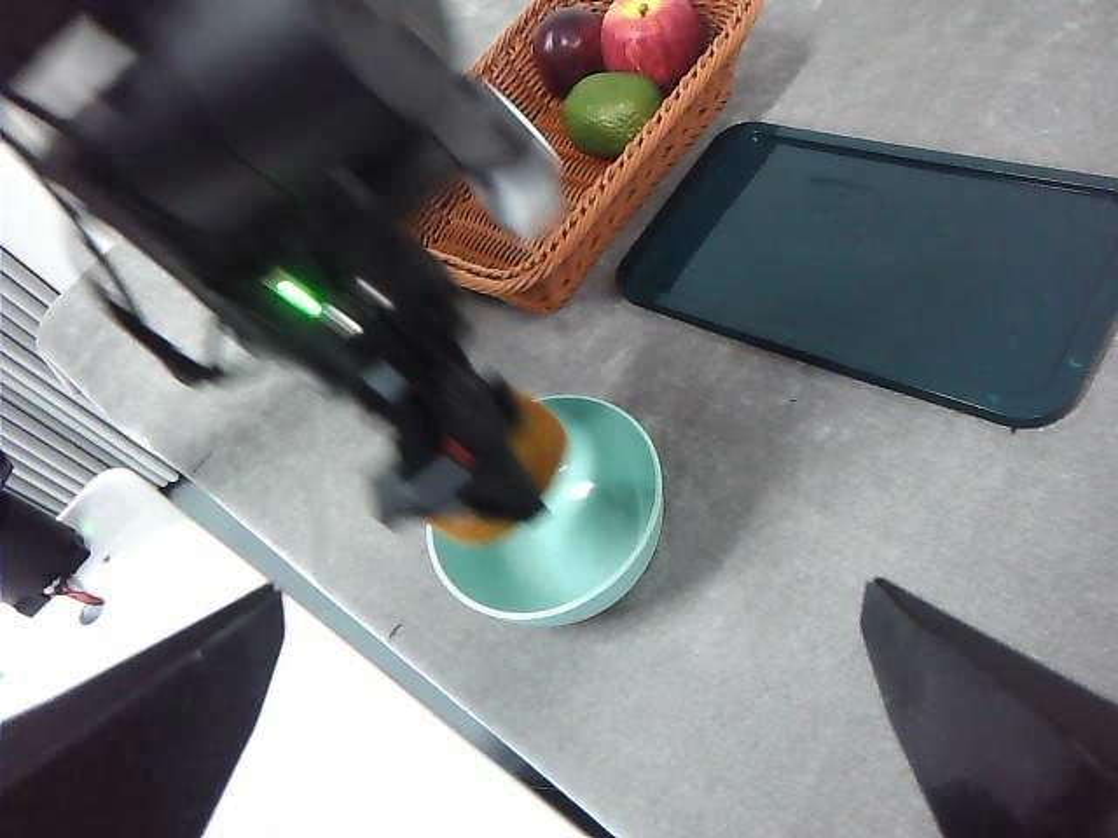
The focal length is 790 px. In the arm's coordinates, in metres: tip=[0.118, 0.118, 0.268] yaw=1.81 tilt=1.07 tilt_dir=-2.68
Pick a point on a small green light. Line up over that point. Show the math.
Small green light: pixel (294, 294)
Where the gripper would land: below the picture
Gap right in the picture ≈ -0.098 m
Gap up in the picture ≈ 0.123 m
Picture right, in the arm's axes = (cos(yaw), sin(yaw)) = (cos(1.81), sin(1.81)) = (-0.237, 0.972)
Picture up, in the arm's axes = (-sin(yaw), cos(yaw)) = (-0.972, -0.237)
Move = gap right × picture right + gap up × picture up = -0.098 × (-0.237, 0.972) + 0.123 × (-0.972, -0.237) = (-0.096, -0.124) m
Goal = tip + move = (0.118, 0.118) + (-0.096, -0.124) = (0.022, -0.006) m
Length of the move = √((-0.096)² + (-0.124)²) = 0.157 m
Already lined up (within 0.02 m)? 0.157 ≥ 0.02, so no
